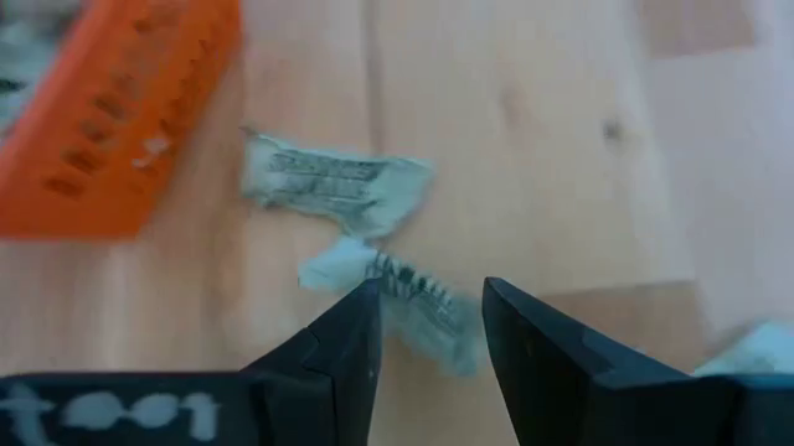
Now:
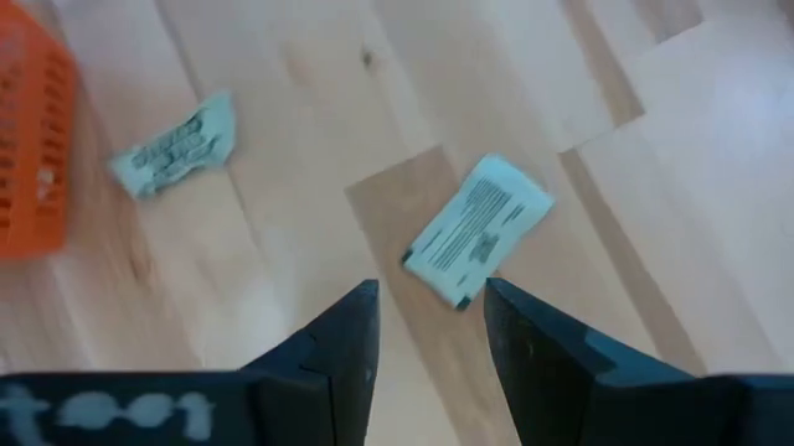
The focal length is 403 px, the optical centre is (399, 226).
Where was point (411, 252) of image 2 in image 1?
hidden
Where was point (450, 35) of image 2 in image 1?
[742, 135]
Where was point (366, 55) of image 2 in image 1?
[613, 128]
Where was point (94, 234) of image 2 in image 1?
[178, 233]
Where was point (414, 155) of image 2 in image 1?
[650, 283]
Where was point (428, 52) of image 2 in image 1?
[703, 148]
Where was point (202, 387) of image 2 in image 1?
on the gripper
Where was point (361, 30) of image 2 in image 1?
[615, 91]
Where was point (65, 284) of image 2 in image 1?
[116, 284]
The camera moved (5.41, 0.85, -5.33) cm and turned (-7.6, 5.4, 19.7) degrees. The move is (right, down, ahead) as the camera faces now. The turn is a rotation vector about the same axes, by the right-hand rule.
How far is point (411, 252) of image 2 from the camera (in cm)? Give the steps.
Match in image 1: hidden, so can't triangulate
Depth by eye ≈ 17.1 cm
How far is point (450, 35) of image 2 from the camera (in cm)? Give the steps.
Match in image 1: (742, 135)
Lens distortion: small
Corrected for the turn = (742, 135) rotated by (7.6, -5.4, -19.7) degrees = (641, -19)
Shift in x = 641 - 450 = 191 px
Pixels from centre = 641 - 399 = 242 px
Depth = (focal length · move right - pixels from centre · move ahead) / shift = (403 · 5.41 - 242 · (-5.33)) / 191 = (2180.23 - (-1289.86)) / 191 = 3470.09 / 191 = 18.2 cm
